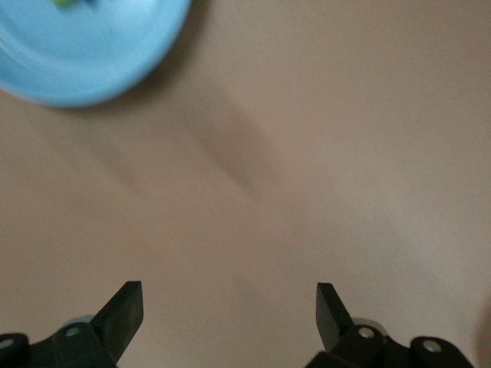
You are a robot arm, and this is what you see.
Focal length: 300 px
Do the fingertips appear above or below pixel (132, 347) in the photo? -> above
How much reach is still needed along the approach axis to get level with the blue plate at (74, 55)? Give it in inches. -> roughly 2.6 inches
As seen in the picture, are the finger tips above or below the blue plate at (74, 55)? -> below
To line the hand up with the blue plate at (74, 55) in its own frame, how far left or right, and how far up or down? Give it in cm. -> 11.7 centimeters to the left; 15.4 centimeters up
